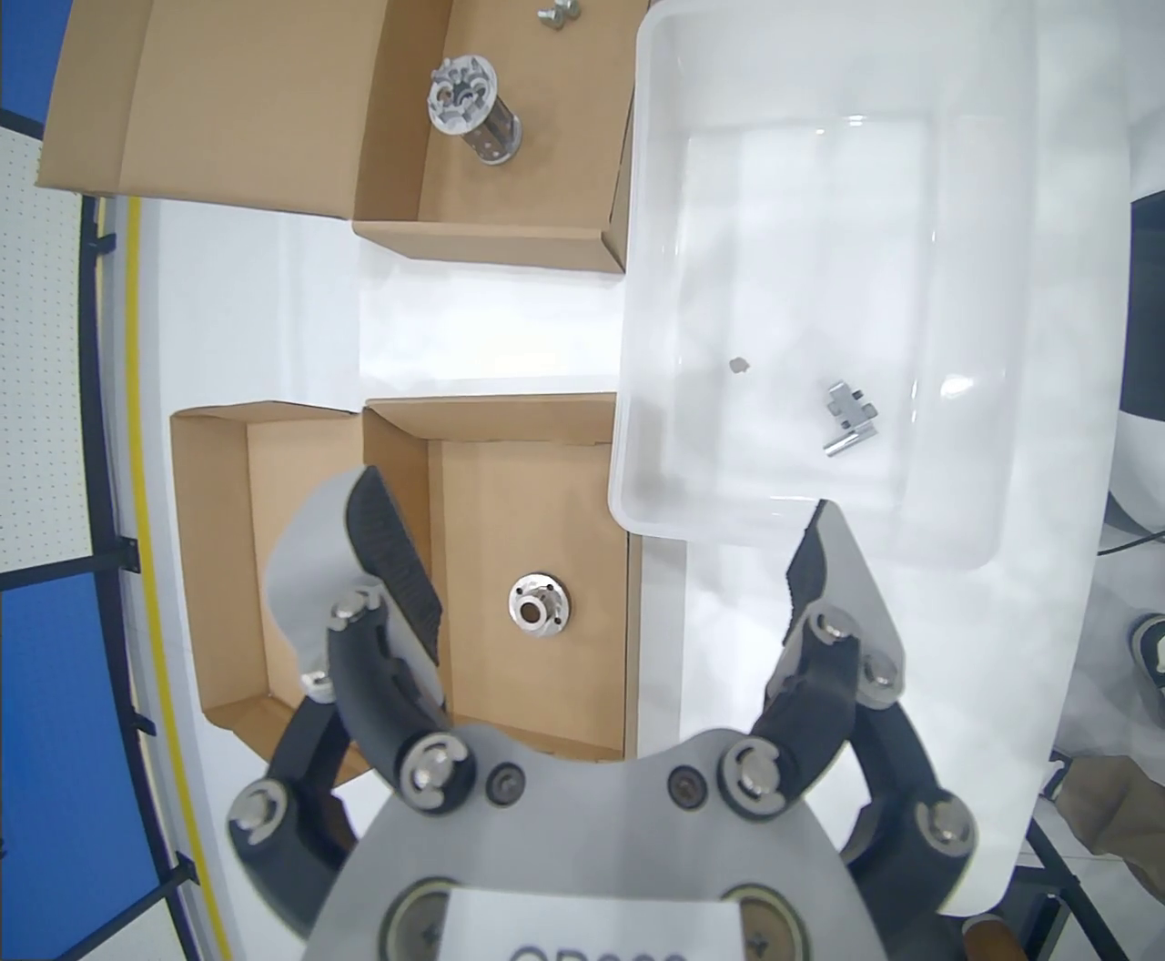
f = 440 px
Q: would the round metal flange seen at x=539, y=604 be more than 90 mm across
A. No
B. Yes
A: A
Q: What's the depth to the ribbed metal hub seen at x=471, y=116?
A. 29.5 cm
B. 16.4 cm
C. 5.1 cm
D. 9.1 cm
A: A
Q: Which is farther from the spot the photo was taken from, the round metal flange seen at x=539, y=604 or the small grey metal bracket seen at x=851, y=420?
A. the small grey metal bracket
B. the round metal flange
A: B
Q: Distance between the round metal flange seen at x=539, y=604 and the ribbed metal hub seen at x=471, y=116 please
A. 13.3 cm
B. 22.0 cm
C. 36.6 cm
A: C
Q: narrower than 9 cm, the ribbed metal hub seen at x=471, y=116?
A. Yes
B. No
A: A
